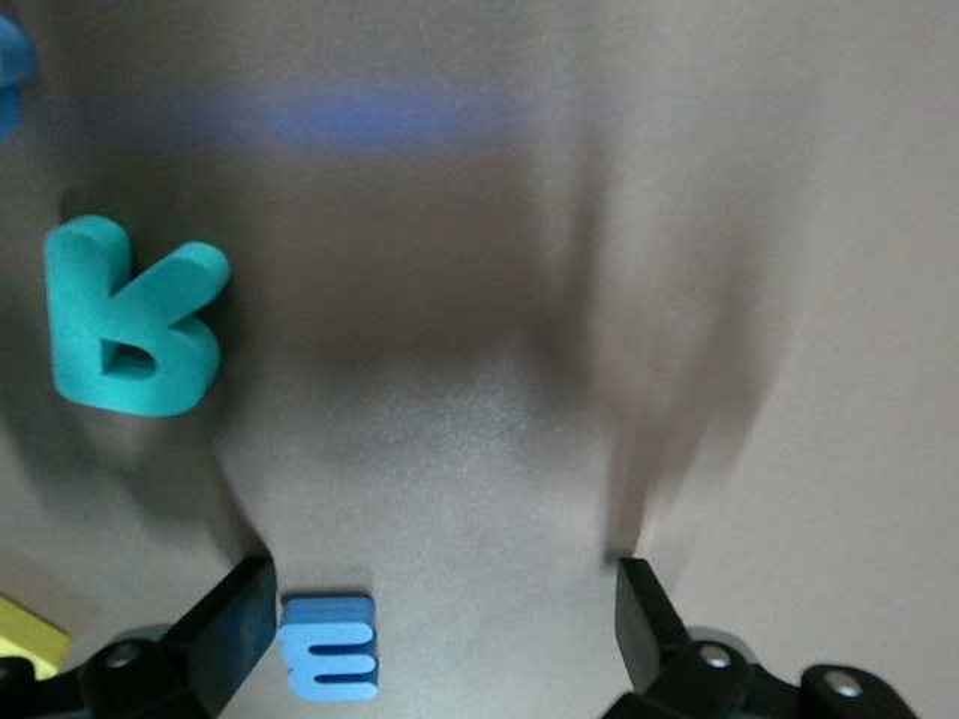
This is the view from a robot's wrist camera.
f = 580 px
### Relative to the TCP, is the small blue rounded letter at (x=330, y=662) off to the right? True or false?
false

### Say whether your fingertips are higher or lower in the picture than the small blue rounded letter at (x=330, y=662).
higher

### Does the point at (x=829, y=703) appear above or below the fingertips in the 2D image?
below

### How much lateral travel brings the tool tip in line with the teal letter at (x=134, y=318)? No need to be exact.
left: 5 cm

